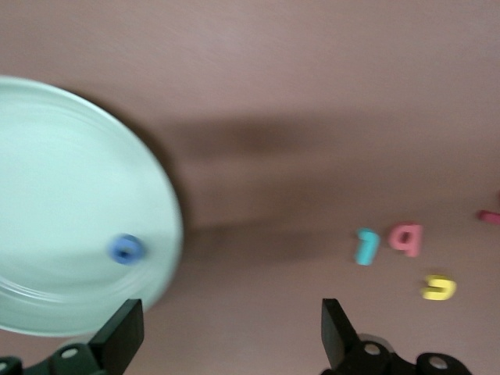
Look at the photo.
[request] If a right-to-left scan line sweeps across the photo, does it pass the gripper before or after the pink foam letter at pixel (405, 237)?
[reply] After.
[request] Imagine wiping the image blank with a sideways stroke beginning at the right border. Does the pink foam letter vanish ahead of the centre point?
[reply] Yes.
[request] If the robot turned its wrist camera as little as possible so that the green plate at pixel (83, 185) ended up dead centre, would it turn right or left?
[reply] Left.
